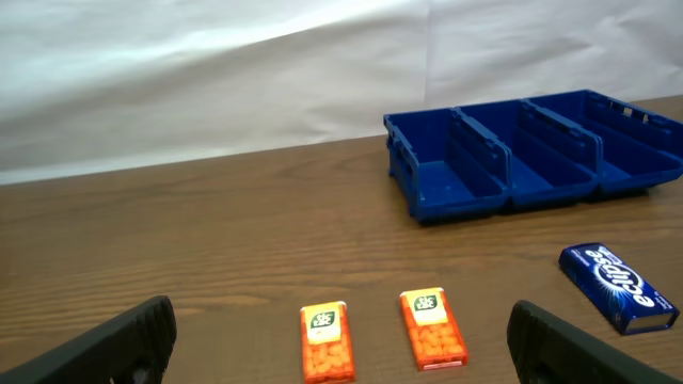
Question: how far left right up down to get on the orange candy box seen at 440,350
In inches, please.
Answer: Right: 2.8 in, then down: 5.5 in

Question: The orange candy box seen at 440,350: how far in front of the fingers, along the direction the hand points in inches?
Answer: 4.2 in

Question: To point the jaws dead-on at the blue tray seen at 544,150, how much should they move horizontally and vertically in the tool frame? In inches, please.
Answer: Right: 9.6 in, then down: 2.9 in

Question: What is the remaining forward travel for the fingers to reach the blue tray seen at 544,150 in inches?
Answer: 14.1 in

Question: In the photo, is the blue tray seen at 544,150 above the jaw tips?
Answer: Yes

